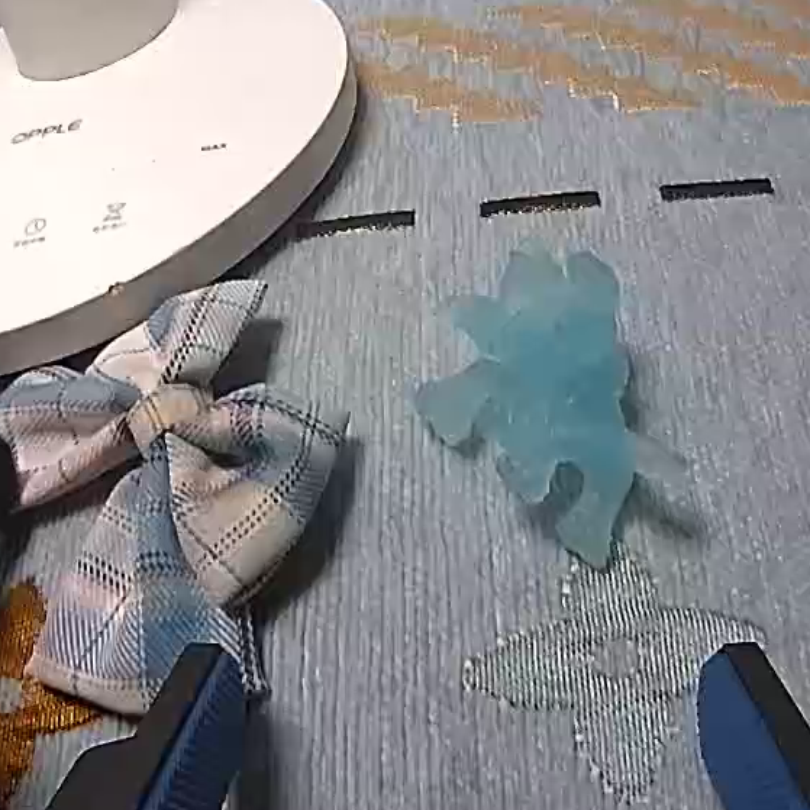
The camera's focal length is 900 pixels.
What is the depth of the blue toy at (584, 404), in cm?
15.6
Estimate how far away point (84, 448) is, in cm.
15.0
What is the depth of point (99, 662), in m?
0.13
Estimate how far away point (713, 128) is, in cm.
20.4
